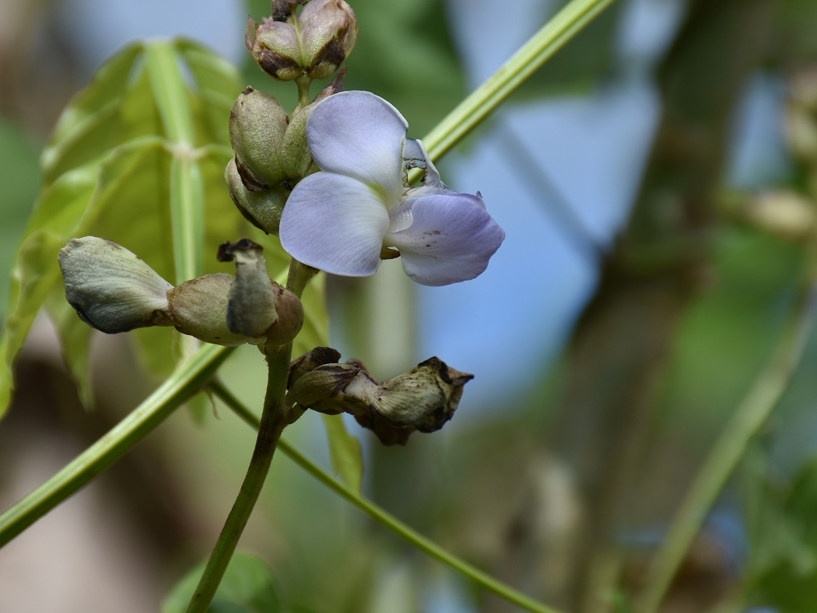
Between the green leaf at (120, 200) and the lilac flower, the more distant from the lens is the green leaf.
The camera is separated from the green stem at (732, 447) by 231 mm.
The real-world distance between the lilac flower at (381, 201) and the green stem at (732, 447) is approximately 113 mm.
